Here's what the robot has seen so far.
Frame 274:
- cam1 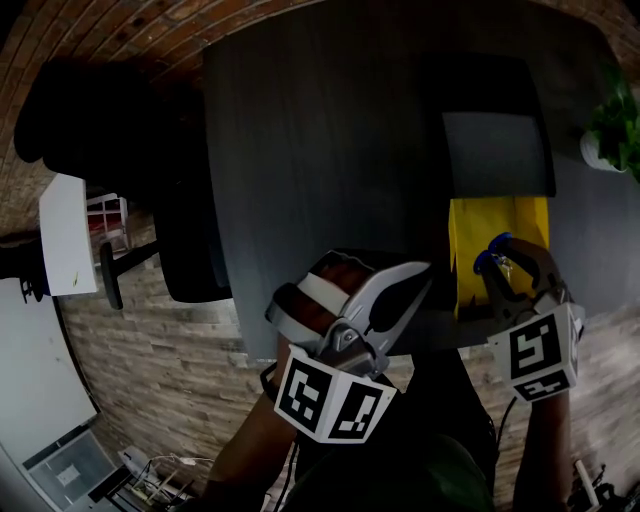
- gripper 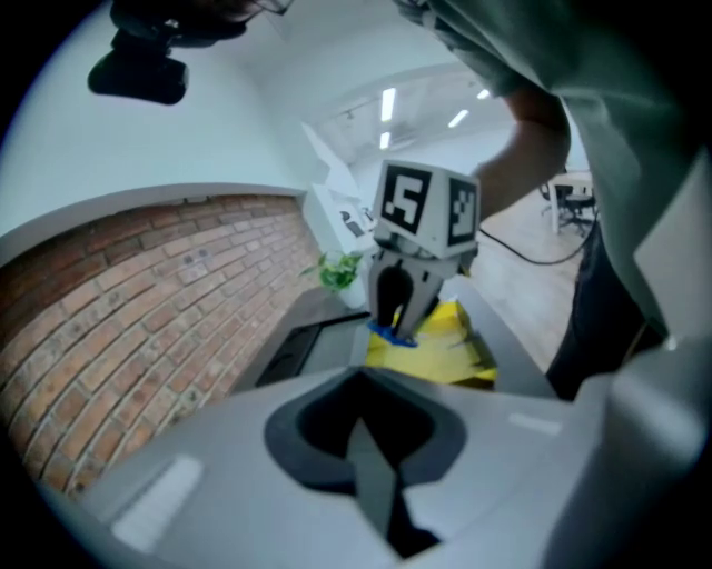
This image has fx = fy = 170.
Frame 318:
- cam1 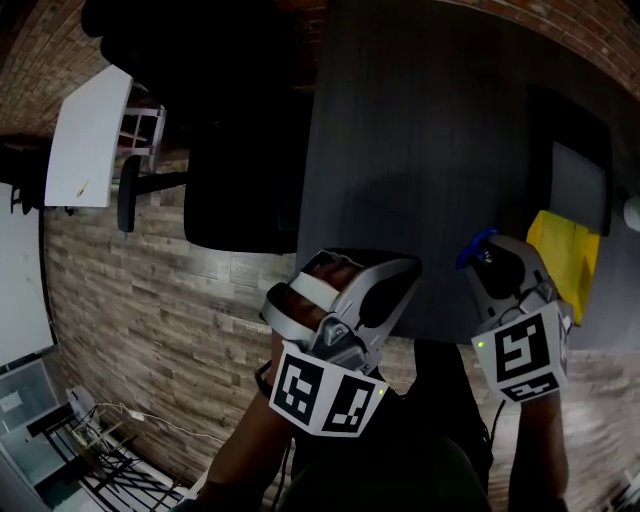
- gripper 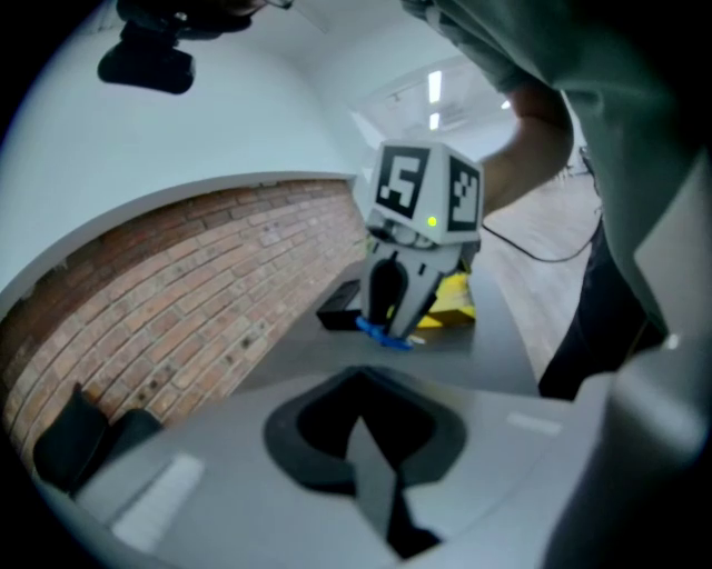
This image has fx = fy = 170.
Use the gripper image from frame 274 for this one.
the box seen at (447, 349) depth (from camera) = 29.1 centimeters
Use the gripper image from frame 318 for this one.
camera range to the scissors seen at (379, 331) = 18.0 centimeters
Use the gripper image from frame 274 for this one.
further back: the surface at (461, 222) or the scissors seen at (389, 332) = the scissors seen at (389, 332)
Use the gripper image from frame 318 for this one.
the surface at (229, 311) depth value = 51.7 centimeters
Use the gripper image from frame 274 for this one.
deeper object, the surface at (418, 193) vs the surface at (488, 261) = the surface at (488, 261)
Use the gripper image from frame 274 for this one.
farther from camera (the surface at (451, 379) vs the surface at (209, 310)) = the surface at (209, 310)
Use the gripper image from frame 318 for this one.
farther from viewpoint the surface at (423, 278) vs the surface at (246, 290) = the surface at (246, 290)
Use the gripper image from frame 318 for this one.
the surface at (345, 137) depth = 122.5 centimeters
